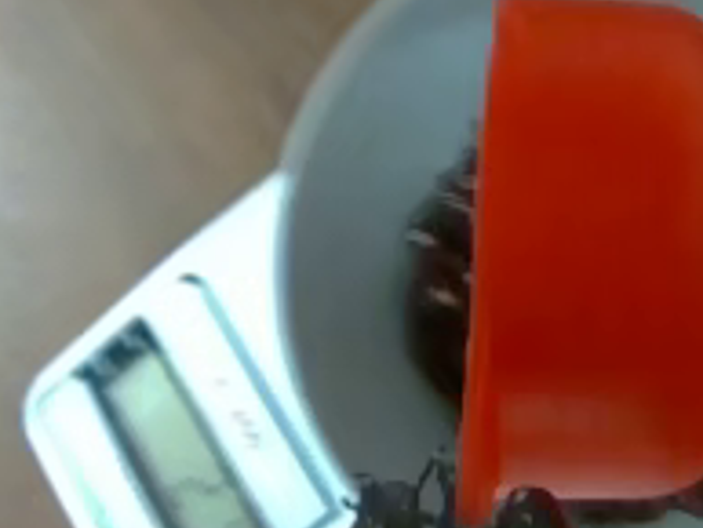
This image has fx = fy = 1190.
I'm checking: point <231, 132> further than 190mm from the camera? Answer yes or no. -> yes
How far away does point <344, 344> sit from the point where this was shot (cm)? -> Point <344, 344> sits about 21.6cm away.
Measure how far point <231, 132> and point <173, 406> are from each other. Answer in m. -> Around 0.072m, point to point.
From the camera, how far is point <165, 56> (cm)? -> 32.5cm, roughly.
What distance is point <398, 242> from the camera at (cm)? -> 23.0cm, roughly.
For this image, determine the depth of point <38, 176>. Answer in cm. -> Roughly 33.5cm from the viewpoint.
